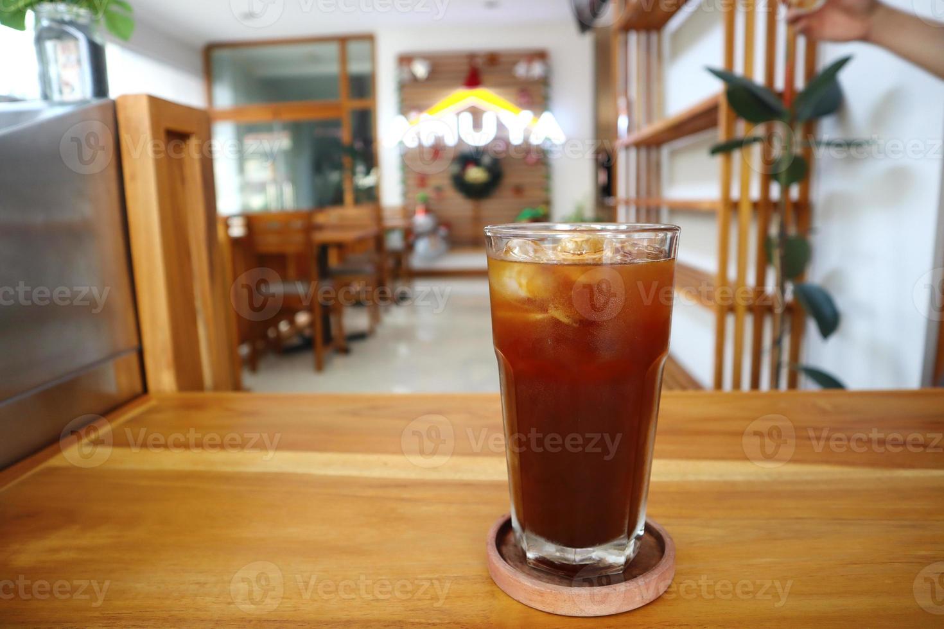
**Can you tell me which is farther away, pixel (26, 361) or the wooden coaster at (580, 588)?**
Pixel (26, 361) is the more distant one.

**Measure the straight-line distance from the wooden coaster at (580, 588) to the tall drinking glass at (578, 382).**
It's about 97 millimeters.

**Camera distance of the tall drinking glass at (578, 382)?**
Estimated at 428 millimeters.

